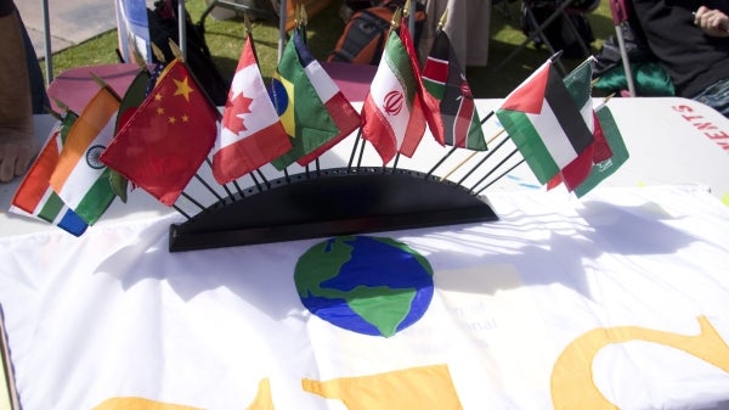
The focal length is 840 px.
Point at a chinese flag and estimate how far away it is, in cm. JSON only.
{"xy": [165, 136], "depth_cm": 94.9}
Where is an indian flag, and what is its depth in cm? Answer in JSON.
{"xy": [85, 161], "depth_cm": 98.5}
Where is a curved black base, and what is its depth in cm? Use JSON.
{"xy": [329, 209], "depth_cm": 110.6}
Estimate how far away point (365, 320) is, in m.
1.002
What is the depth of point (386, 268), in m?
1.071
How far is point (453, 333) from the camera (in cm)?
99.5
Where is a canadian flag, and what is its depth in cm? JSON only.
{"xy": [248, 124], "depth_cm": 95.1}
